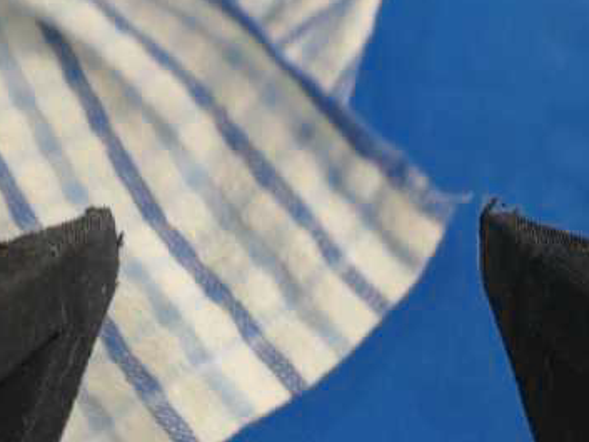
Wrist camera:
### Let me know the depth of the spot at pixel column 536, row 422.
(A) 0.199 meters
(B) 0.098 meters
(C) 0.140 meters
(C) 0.140 meters

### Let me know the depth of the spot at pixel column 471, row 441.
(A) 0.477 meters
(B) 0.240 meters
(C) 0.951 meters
(B) 0.240 meters

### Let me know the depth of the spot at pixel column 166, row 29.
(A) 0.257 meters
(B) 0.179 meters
(A) 0.257 meters

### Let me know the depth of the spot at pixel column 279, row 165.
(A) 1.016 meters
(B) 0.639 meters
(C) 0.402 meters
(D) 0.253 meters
(D) 0.253 meters

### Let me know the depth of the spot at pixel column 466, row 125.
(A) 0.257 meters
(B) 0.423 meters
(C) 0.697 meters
(A) 0.257 meters

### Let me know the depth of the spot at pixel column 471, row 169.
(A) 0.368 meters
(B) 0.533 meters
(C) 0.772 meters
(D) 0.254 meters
(D) 0.254 meters

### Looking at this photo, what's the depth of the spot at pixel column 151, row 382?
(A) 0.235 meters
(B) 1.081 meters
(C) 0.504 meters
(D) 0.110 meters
(A) 0.235 meters

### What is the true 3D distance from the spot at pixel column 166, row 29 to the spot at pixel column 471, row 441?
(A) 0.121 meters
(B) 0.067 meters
(A) 0.121 meters

